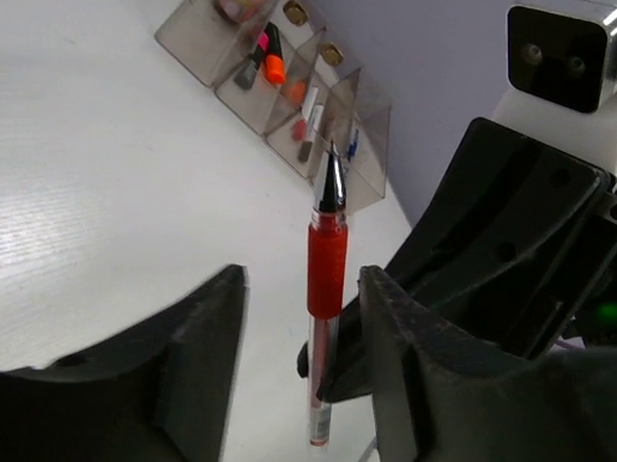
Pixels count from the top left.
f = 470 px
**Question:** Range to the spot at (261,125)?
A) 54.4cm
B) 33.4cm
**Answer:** A

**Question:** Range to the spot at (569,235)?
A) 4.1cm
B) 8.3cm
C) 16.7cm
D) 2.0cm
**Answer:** C

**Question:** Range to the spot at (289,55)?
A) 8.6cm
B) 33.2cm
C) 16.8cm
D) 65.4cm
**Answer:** D

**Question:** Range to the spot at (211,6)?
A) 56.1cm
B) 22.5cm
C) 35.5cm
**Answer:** A

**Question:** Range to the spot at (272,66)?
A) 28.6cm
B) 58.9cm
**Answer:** B

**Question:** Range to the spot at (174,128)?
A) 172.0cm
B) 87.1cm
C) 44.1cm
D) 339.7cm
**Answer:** C

